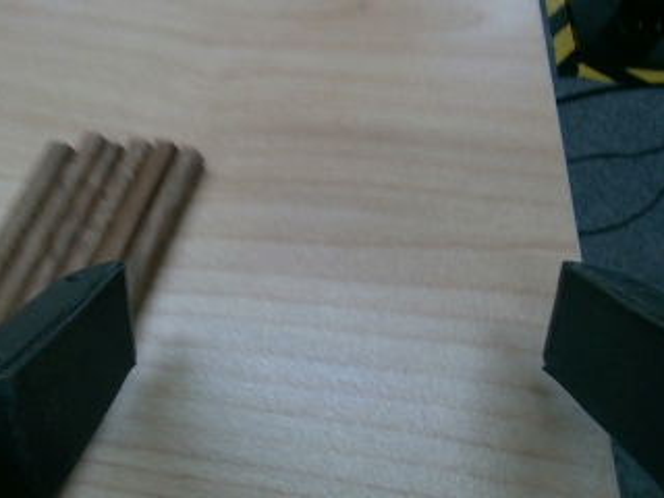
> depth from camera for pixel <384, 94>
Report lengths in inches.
5.9 inches
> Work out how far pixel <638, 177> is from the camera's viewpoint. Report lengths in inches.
35.9 inches
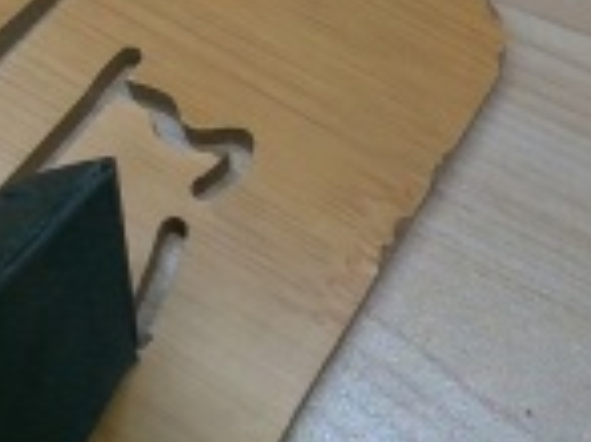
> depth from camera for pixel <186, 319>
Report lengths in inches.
4.2 inches
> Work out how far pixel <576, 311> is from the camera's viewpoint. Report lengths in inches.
4.2 inches
